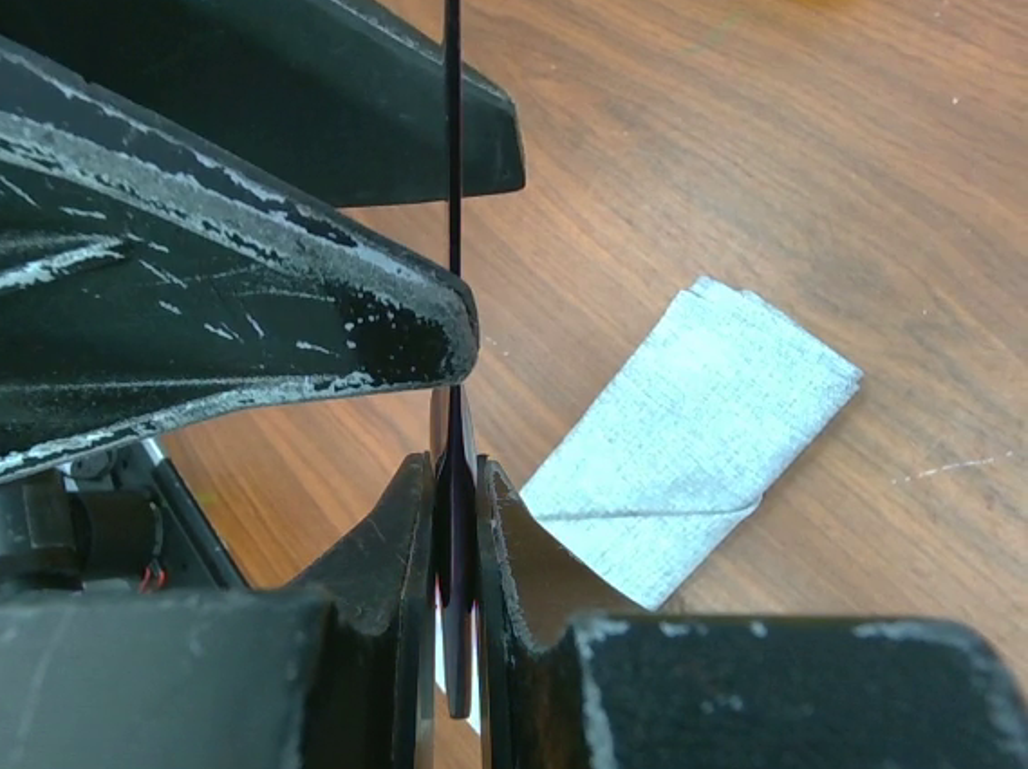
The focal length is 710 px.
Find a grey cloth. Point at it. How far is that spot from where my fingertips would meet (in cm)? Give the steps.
Where the fingertips would meet: at (457, 474), depth ≈ 14.9 cm
Grey cloth: at (672, 457), depth ≈ 33.2 cm
Ahead = object depth − fingertip depth = 33.2 − 14.9 = 18.3 cm
Right of the fingertips ≈ 9.9 cm
Down from the fingertips ≈ 1.4 cm
Distance = √(ahead² + right² + down²) = √(18.3² + 9.9² + 1.4²) = 20.9 cm
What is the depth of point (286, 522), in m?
0.467
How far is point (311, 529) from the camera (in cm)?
45.6
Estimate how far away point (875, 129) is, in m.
0.322
